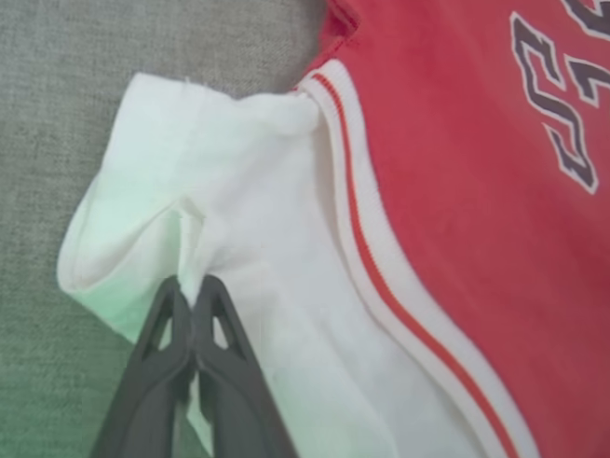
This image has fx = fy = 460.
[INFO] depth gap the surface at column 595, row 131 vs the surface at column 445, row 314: 6 cm.
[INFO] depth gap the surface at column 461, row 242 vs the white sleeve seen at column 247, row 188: 3 cm.
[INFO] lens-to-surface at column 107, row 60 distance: 12 cm.
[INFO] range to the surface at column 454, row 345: 13 cm.
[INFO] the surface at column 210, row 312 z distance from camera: 9 cm.
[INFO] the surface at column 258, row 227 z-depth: 12 cm.
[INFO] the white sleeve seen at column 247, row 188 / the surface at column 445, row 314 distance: 6 cm.
